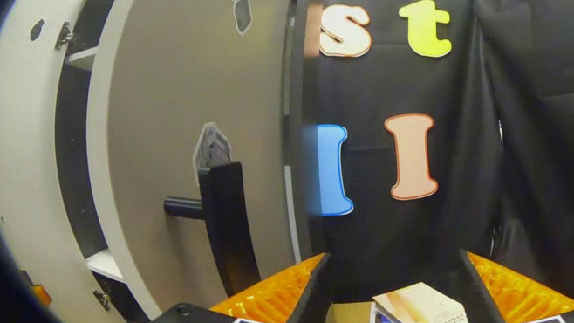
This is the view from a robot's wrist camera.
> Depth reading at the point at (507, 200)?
0.722m
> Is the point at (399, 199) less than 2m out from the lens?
yes
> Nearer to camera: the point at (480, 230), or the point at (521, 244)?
the point at (521, 244)
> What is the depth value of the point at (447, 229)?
0.819m
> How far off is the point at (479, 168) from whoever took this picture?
0.776m
